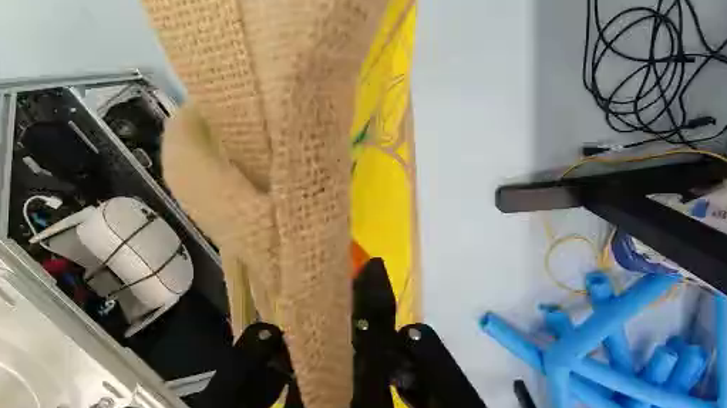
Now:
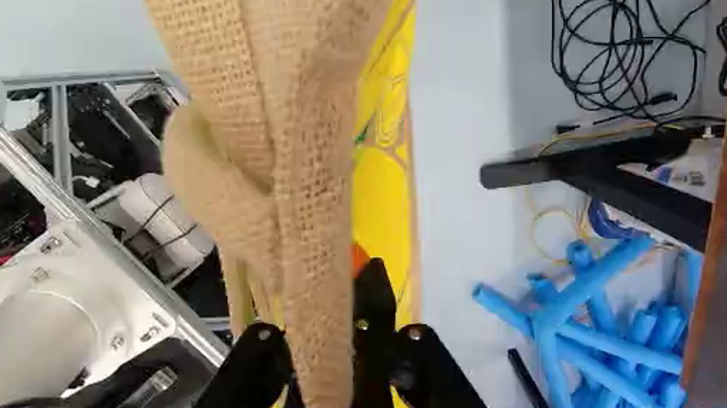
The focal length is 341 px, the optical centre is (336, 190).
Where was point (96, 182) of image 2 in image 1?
[58, 203]
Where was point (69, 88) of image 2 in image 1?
[20, 96]
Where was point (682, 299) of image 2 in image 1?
[703, 338]
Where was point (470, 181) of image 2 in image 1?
[484, 203]
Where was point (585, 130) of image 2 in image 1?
[615, 153]
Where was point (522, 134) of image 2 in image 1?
[545, 154]
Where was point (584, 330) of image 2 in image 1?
[597, 368]
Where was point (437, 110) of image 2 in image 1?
[452, 125]
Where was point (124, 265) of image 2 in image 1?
[67, 325]
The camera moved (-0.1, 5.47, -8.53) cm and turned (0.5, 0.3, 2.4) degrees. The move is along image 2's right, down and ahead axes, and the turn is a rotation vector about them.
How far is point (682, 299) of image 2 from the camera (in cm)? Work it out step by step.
Same point in image 1: (703, 338)
Lens distortion: too large to triangulate
Depth ≈ 109.8 cm
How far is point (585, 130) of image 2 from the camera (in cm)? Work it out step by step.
Same point in image 1: (615, 153)
Lens distortion: small
Corrected for the turn = (615, 153) rotated by (-0.5, -0.3, -2.4) degrees = (610, 145)
Shift in x = 610 - 585 = 25 px
Pixels from centre = 610 - 336 = 274 px
Depth = (focal length · move right - pixels from centre · move ahead) / shift = (341 · (-0.1) - 274 · (-8.53)) / 25 = (-34.1 - (-2337.22)) / 25 = 2303.12 / 25 = 92.1 cm
